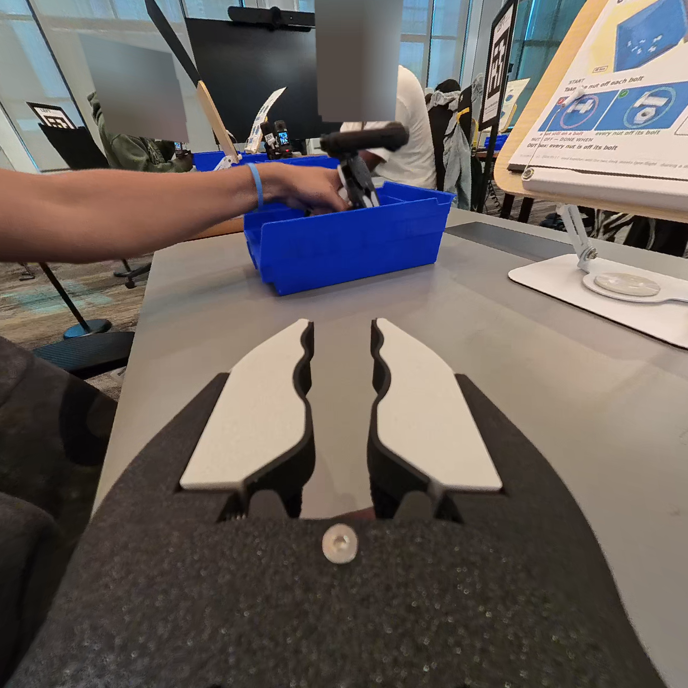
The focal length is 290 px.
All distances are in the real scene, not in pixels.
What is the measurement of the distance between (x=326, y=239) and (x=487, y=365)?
0.814ft

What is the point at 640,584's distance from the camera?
0.137 metres

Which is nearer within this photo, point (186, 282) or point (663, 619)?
point (663, 619)

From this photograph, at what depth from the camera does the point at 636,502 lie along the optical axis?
0.543 ft

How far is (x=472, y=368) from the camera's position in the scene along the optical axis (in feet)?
0.878

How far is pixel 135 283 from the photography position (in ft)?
7.939

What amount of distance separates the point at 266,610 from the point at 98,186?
45.0cm

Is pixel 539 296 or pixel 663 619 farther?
pixel 539 296

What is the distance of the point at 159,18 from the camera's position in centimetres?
86.2

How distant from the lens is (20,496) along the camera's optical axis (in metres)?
0.187

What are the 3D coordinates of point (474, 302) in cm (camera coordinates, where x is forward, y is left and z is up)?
(36.6, -16.6, 5.3)

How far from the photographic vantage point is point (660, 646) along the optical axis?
0.394 feet

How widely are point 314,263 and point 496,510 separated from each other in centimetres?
37.4

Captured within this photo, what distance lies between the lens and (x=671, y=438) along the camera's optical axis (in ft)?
0.645

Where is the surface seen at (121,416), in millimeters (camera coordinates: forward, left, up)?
(243, 187, -61)

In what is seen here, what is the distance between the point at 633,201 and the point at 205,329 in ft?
1.474

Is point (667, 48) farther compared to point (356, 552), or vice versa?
point (667, 48)
